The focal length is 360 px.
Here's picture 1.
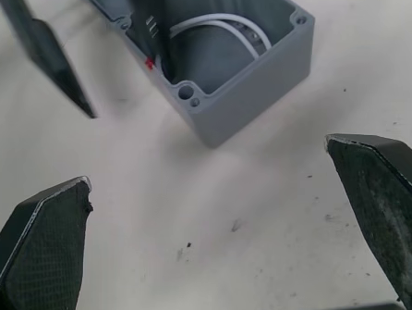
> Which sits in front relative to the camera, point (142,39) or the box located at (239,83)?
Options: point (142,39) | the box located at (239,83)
the box located at (239,83)
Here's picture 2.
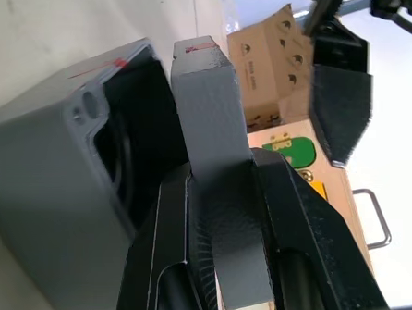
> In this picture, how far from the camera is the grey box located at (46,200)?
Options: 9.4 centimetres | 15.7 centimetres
9.4 centimetres
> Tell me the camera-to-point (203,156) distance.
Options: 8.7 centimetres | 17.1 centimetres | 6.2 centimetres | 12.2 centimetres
8.7 centimetres
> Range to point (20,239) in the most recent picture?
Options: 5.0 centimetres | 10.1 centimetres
10.1 centimetres
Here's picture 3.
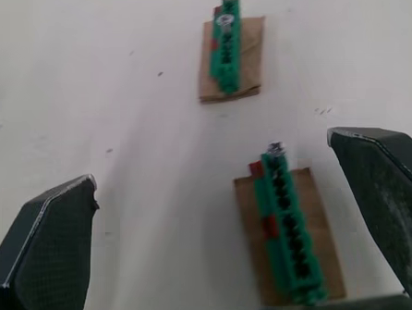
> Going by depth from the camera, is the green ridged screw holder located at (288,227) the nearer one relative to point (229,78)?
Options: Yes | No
Yes
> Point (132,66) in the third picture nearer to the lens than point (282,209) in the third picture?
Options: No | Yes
No
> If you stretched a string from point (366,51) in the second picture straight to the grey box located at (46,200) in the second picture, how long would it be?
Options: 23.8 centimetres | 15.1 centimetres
15.1 centimetres
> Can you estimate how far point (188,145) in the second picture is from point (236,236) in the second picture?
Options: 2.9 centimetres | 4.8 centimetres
2.9 centimetres
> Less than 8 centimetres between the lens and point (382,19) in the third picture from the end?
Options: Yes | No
No
